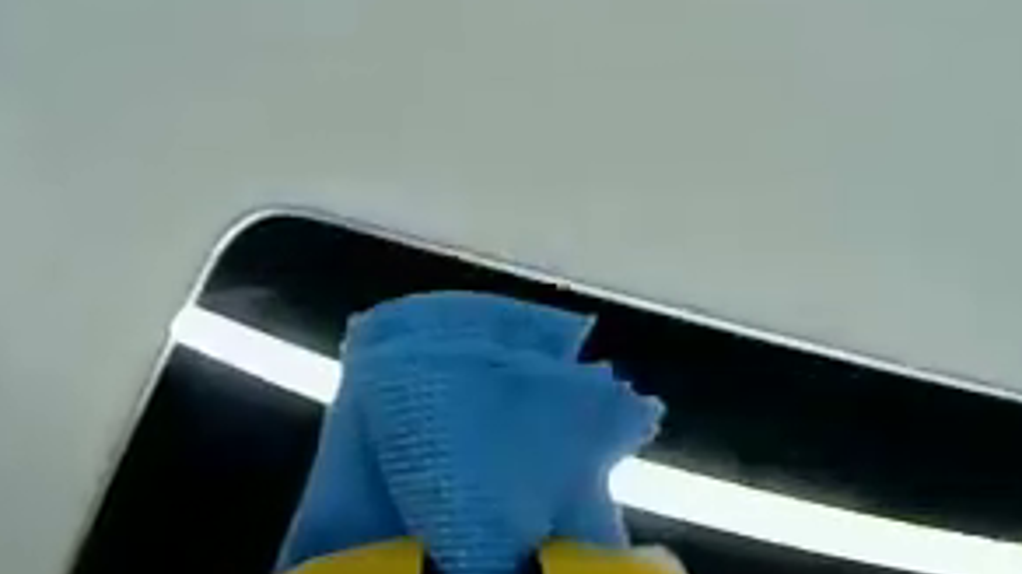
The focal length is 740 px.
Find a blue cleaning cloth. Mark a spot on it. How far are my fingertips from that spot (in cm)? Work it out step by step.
Where the fingertips would meet: at (509, 518), depth: about 12.8 cm
Blue cleaning cloth: at (467, 442), depth: about 10.6 cm
Ahead = object depth - fingertip depth = 10.6 - 12.8 = -2.2 cm
Right of the fingertips: about -0.8 cm
Down from the fingertips: about -2.2 cm
Distance = sqrt(ahead^2 + right^2 + down^2) = sqrt((-2.2)^2 + (-0.8)^2 + (-2.2)^2) = 3.2 cm
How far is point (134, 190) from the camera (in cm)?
19.1
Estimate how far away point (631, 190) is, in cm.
16.3
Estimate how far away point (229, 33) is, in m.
0.21
